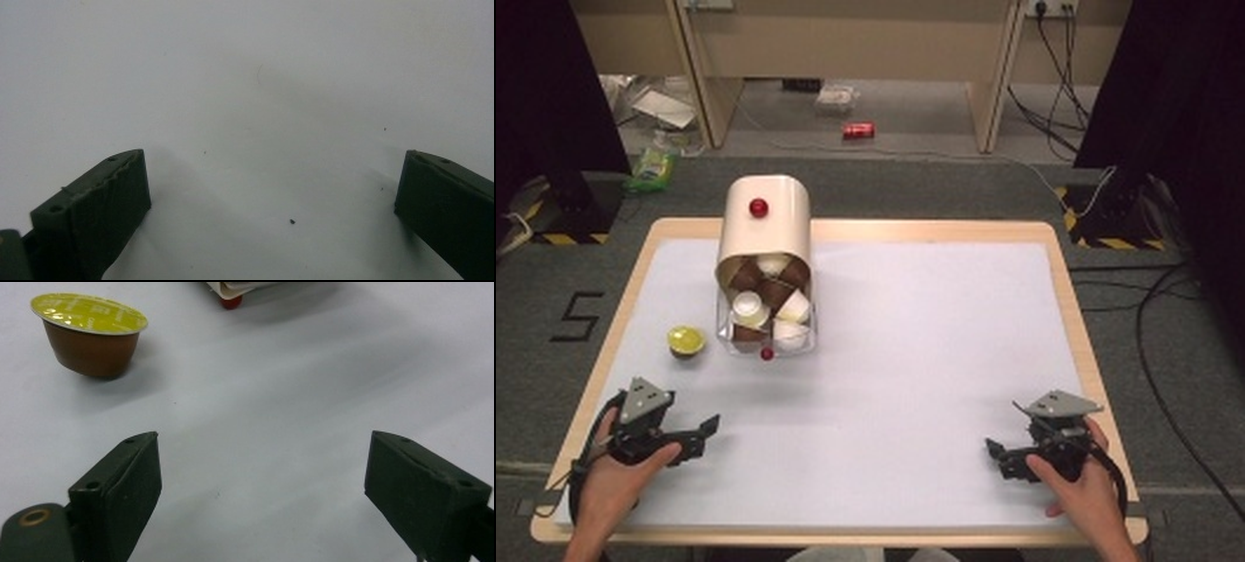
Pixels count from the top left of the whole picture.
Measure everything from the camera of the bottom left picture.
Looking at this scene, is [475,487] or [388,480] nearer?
[475,487]

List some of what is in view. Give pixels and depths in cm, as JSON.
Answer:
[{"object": "capsule", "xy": [90, 334], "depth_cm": 12.8}]

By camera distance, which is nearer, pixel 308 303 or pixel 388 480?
pixel 388 480

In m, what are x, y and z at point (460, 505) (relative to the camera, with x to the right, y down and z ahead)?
(0.049, 0.019, 0.063)

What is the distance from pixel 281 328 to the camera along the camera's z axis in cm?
19.6

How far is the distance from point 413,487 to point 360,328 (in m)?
0.155

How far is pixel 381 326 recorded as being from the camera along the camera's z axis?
0.201 meters

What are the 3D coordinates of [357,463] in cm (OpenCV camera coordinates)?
(5.4, 2.1, 13.5)

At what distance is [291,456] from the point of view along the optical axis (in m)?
0.136

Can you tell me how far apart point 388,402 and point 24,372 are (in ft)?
0.706

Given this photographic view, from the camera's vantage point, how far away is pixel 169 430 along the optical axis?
142 millimetres

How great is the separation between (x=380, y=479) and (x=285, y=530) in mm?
47

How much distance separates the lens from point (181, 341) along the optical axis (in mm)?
184

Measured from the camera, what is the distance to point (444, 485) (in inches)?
2.56

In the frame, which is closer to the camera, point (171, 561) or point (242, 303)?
point (171, 561)

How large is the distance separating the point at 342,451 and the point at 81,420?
137 millimetres

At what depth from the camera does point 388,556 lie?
0.111 metres

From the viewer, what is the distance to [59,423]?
14.2 centimetres
